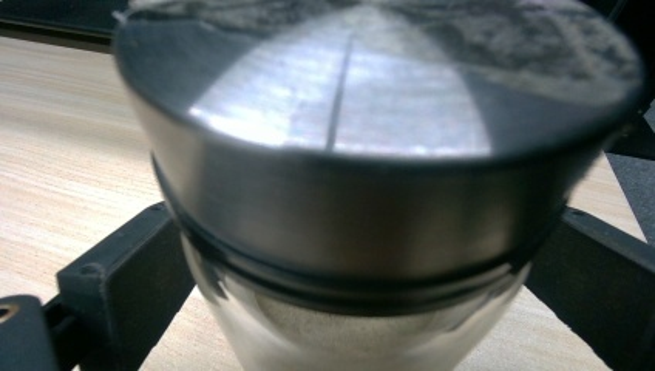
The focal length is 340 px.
Need the farther of the spot at pixel (45, 180) and the spot at pixel (50, 79) from the camera.
=> spot at pixel (50, 79)
Compared with the spot at pixel (47, 288), is the spot at pixel (61, 192) farther from the camera?
=> yes
I'd like the distance from the camera to the spot at pixel (549, 322). (Unit: mm) Leave out the unit.
=> 134
the camera and the spot at pixel (79, 147) more than 80 mm apart?
=> yes
how far is it the spot at pixel (61, 192) to the spot at pixel (549, 322)
(Unit: mm) Leave out the unit.
=> 231
i need the depth for the spot at pixel (502, 345)
(Unit: mm) Leave out the unit.
=> 127
How long would a straight line from the spot at pixel (45, 180) to the spot at pixel (50, 79) be, in mm? Leave out the unit.
=> 109
